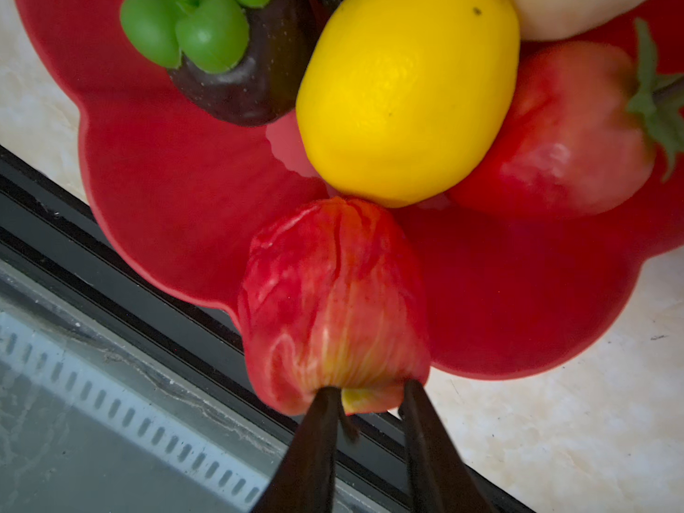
> How much reach is still needed along the approach axis to get level with the red scalloped fruit bowl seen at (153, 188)?
about 6.3 cm
> Which side would I find the strawberry on relative to my fingers, left or right?
right
> In camera terms, does the TCP go up or down to point at the red apple?
up
> What's the sideways correction so the jaws line up with the yellow lemon?
1.0 cm right
> What's the straight-line gap from fingertip to the green grapes?
about 10.8 cm
> Going 1.9 cm along the direction the fingers point: short of the strawberry still?
yep
